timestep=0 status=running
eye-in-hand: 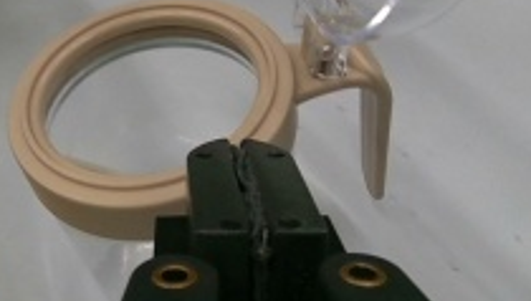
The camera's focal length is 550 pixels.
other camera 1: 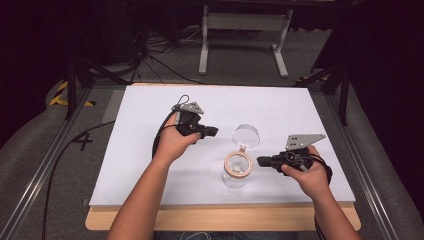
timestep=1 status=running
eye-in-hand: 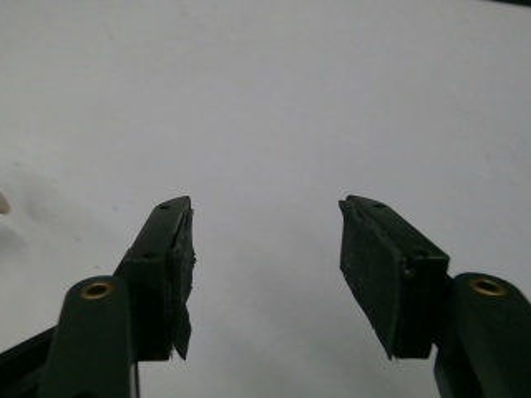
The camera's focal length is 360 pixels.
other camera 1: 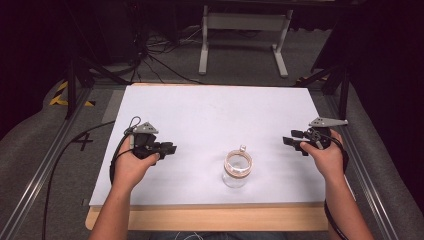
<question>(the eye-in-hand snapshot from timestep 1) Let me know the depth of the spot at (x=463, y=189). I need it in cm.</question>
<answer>20.4 centimetres</answer>
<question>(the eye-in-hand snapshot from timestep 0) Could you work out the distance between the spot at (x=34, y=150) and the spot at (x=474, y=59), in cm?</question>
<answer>21.5 centimetres</answer>
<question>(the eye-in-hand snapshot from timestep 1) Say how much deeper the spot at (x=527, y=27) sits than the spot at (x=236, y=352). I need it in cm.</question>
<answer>13.2 centimetres</answer>
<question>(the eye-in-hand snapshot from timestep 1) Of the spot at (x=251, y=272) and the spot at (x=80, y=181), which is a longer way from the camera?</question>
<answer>The spot at (x=80, y=181)</answer>
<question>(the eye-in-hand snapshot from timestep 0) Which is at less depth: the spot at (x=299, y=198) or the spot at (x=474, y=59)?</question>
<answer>The spot at (x=299, y=198)</answer>
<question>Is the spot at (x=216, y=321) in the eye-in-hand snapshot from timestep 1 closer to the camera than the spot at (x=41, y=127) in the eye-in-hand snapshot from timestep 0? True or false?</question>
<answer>False</answer>
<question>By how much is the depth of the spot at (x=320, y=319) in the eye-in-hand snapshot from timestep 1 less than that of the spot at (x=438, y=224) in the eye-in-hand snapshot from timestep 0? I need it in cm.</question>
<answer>5.5 centimetres</answer>
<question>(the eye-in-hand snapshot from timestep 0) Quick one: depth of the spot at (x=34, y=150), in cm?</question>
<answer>13.2 centimetres</answer>
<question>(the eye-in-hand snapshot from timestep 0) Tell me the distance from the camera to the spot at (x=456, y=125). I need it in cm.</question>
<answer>25.0 centimetres</answer>
